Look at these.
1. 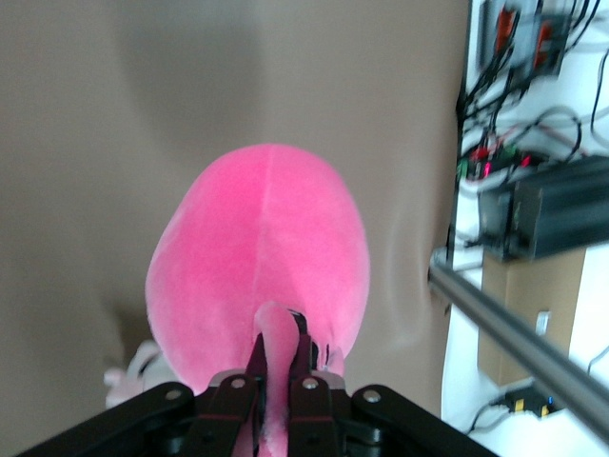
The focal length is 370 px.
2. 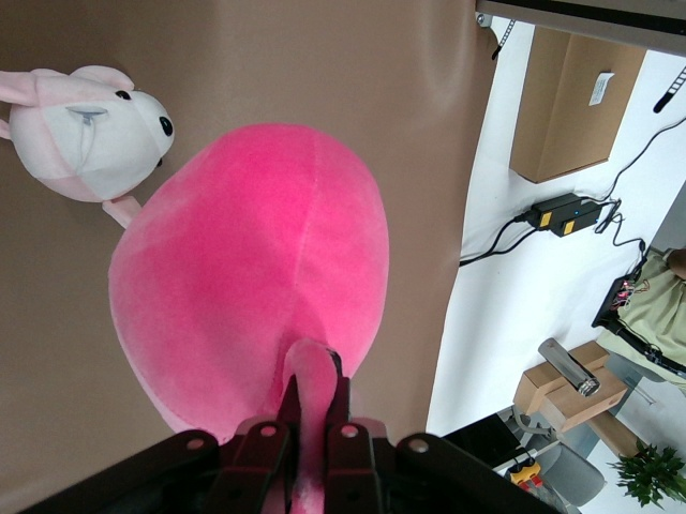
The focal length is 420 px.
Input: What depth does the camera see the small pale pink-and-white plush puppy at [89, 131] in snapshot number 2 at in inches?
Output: 12.0 in
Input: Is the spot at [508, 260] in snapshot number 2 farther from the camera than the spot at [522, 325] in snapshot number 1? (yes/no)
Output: yes
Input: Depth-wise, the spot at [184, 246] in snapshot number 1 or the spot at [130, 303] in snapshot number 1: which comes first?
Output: the spot at [184, 246] in snapshot number 1
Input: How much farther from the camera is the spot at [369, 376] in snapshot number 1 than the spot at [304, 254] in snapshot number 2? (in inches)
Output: 22.4 in
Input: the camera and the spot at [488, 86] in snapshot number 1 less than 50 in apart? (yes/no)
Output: yes
